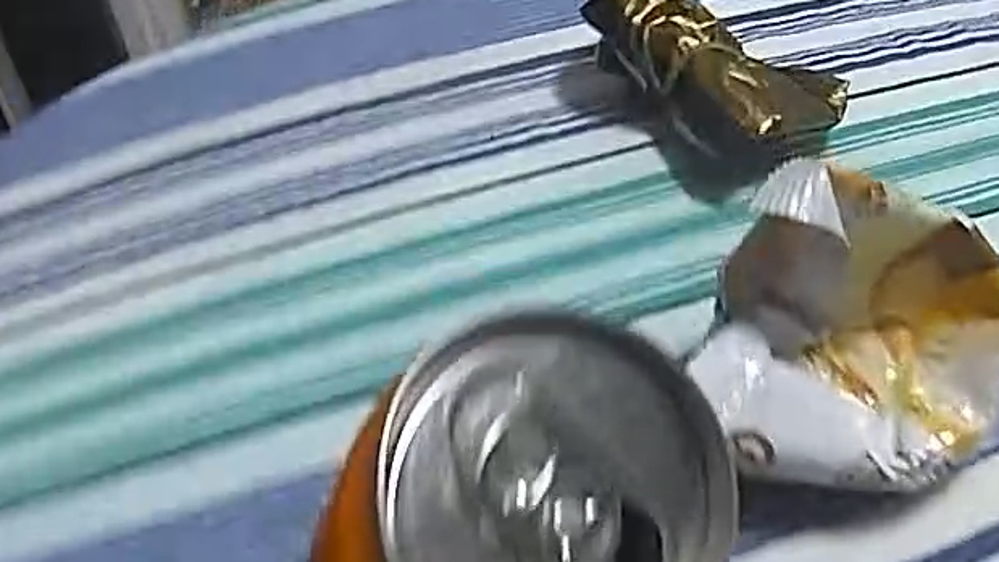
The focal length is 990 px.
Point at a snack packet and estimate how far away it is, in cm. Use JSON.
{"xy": [862, 354], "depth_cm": 16.8}
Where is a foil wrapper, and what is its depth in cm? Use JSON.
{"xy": [736, 107], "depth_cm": 23.7}
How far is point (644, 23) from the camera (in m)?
0.256
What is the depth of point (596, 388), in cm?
10.5
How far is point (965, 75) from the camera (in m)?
0.275
